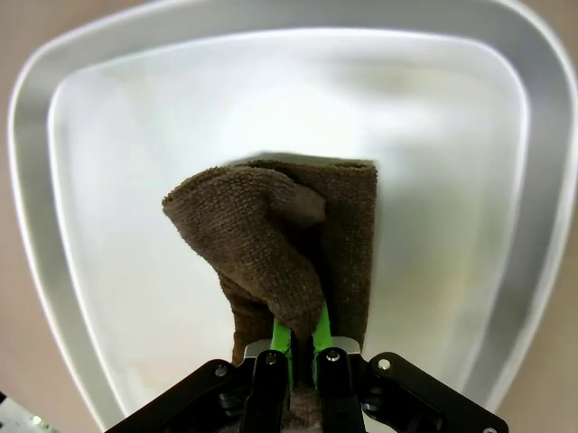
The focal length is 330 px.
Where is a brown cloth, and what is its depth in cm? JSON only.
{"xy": [282, 229], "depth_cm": 12.6}
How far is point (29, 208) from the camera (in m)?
0.167
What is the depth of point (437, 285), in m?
0.144
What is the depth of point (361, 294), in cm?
13.7
